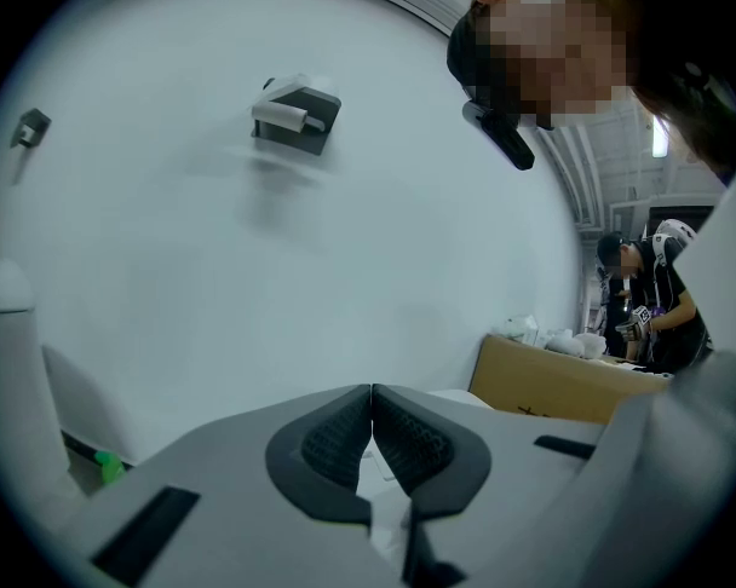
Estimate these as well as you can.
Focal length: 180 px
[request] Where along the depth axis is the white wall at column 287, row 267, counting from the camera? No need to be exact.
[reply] 0.37 meters or so.
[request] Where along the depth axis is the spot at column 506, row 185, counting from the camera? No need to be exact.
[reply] 0.68 meters or so.
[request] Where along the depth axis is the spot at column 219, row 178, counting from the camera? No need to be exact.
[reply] 0.29 meters or so.
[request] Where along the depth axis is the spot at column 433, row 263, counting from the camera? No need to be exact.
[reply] 0.52 meters or so.
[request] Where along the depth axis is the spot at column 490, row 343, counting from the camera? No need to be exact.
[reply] 0.64 meters or so.
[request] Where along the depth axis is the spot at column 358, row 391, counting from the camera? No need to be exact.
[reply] 0.10 meters or so.
